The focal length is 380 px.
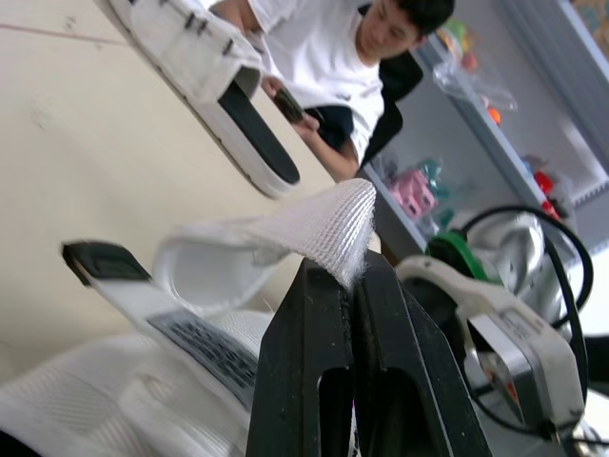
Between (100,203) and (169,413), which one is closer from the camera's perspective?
(169,413)

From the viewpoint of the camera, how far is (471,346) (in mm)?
194

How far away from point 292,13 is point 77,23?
782 millimetres

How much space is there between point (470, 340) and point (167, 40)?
323 mm

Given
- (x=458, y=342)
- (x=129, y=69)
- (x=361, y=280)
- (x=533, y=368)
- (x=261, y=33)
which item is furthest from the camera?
(x=261, y=33)

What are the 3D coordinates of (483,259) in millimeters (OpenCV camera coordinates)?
(106, 18, 222)

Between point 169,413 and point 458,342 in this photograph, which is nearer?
point 169,413

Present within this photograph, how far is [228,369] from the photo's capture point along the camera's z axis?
0.081 meters

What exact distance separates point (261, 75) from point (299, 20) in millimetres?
672

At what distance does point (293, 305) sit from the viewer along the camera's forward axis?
6.7cm

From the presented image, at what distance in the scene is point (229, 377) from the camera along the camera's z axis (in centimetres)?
8.0

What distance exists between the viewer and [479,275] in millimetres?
214

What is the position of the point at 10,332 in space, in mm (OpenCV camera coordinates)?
(-97, 34, 121)

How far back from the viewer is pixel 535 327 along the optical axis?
0.158 m

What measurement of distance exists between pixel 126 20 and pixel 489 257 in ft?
1.116

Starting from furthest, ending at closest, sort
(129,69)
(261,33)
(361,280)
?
(261,33) > (129,69) > (361,280)

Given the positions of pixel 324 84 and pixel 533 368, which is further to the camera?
pixel 324 84

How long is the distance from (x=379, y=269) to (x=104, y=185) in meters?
0.177

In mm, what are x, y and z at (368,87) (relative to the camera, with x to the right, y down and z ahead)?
(177, -400, 1053)

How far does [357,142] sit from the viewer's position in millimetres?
1080

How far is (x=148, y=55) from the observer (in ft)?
1.055

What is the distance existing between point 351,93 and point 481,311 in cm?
94.6

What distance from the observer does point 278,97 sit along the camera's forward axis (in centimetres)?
78.4
